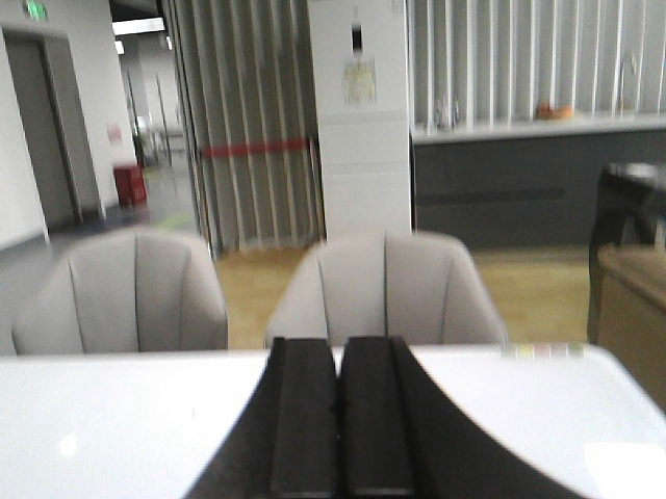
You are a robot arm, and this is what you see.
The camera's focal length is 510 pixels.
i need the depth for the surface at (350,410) 8.8 cm
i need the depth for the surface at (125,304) 128.6 cm
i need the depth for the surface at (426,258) 110.6 cm
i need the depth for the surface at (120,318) 128.2 cm
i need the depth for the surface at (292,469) 7.2 cm
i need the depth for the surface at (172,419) 79.7 cm
